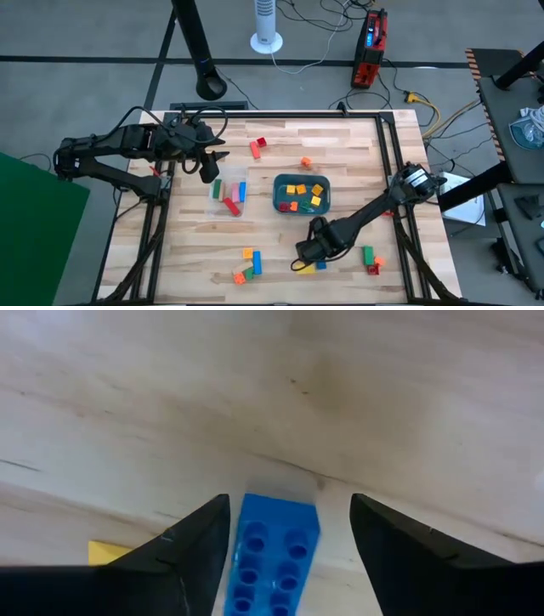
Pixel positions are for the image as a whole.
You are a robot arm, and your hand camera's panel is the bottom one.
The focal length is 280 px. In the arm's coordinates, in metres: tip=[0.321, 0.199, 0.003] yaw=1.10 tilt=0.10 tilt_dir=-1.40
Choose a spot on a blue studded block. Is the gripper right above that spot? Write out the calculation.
Blue studded block: pixel (274, 552)
Where the gripper would land: (296, 508)
Error right in the picture: about -0.008 m
Error up in the picture: about -0.014 m
Picture right, in the arm's axes = (cos(yaw), sin(yaw)) = (cos(1.10), sin(1.10)) = (0.454, 0.891)
Picture up, in the arm's axes = (-sin(yaw), cos(yaw)) = (-0.891, 0.454)
Move = error right * picture right + error up * picture up = -0.008 * (0.454, 0.891) + (-0.014) * (-0.891, 0.454) = (0.009, -0.013) m
Goal = tip + move = (0.321, 0.199) + (0.009, -0.013) = (0.330, 0.186) m
Distance to move = sqrt(0.009^2 + (-0.013)^2) = 0.016 m
Lined up (within 0.02 m)? 0.016 < 0.02, so yes
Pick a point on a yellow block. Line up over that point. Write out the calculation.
Yellow block: pixel (109, 552)
Where the gripper would land: (296, 508)
Error right in the picture: about -0.089 m
Error up in the picture: about -0.034 m
Picture right, in the arm's axes = (cos(yaw), sin(yaw)) = (cos(1.10), sin(1.10)) = (0.454, 0.891)
Picture up, in the arm's axes = (-sin(yaw), cos(yaw)) = (-0.891, 0.454)
Move = error right * picture right + error up * picture up = -0.089 * (0.454, 0.891) + (-0.034) * (-0.891, 0.454) = (-0.010, -0.095) m
Goal = tip + move = (0.321, 0.199) + (-0.010, -0.095) = (0.311, 0.104) m
Distance to move = sqrt((-0.010)^2 + (-0.095)^2) = 0.096 m
Lined up before the move (within 0.02 m)? 0.096 >= 0.02, so no
